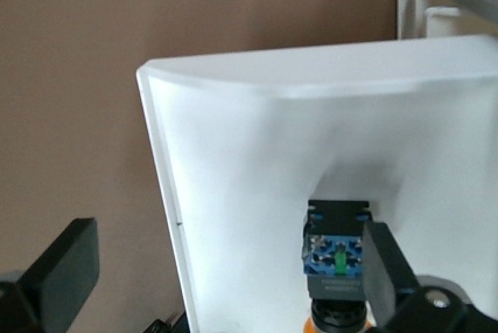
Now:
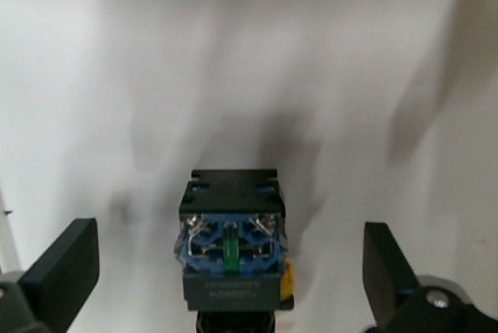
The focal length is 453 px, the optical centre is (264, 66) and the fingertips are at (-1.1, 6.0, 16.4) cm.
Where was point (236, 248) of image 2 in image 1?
[344, 258]
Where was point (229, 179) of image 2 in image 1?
[336, 209]
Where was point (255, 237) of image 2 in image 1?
[357, 251]
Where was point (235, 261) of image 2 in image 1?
[343, 266]
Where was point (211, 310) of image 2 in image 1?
[325, 298]
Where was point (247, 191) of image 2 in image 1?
[349, 218]
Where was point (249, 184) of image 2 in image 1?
[350, 213]
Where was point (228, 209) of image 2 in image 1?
[338, 232]
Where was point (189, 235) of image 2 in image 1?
[312, 248]
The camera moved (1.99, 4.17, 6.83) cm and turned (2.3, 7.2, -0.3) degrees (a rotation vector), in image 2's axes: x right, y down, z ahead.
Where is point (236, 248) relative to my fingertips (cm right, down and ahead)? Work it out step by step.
Match in image 1: (344, 258)
Lens distortion: small
With the camera's turn undone = (344, 258) rotated by (-2.3, -7.2, 0.3) degrees = (286, 277)
Disparity in x = 286 - 236 = 50 px
Pixels from centre = 286 - 264 = 22 px
Depth = (focal length * move right - pixels from centre * move ahead) / disparity = (453 * 1.99 - 22 * 6.83) / 50 = (901.47 - 150.26) / 50 = 751.21 / 50 = 15.0 cm
Right of the camera = (x - centre x) * depth / focal length = (236 - 264) * 15.0 / 453 = -0.9 cm
Down from the camera = (y - centre y) * depth / focal length = (248 - 66) * 15.0 / 453 = 6.0 cm
From the fingertips = (right, down, depth) - fingertips = (-0.9, 6.0, 15.0) - (-1.1, 6.0, 16.4) = (0.2, 0.0, -1.4) cm
If I closed now, would that point be between the fingertips? yes
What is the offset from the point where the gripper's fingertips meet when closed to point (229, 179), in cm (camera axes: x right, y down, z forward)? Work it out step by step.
Match in image 1: (336, 209)
Lens distortion: small
With the camera's turn undone = (336, 209) rotated by (-2.3, -7.2, 0.3) degrees = (278, 228)
Disparity in x = 278 - 229 = 49 px
Pixels from centre = 278 - 264 = 14 px
Depth = (focal length * move right - pixels from centre * move ahead) / disparity = (453 * 1.99 - 14 * 6.83) / 49 = (901.47 - 95.62) / 49 = 805.85 / 49 = 16.4 cm
Right of the camera = (x - centre x) * depth / focal length = (229 - 264) * 16.4 / 453 = -1.3 cm
Down from the camera = (y - centre y) * depth / focal length = (179 - 66) * 16.4 / 453 = 4.1 cm
From the fingertips = (right, down, depth) - fingertips = (-1.3, 4.1, 16.4) - (-1.1, 6.0, 16.4) = (-0.2, -1.9, 0.0) cm
If I closed now, would that point be between the fingertips? no
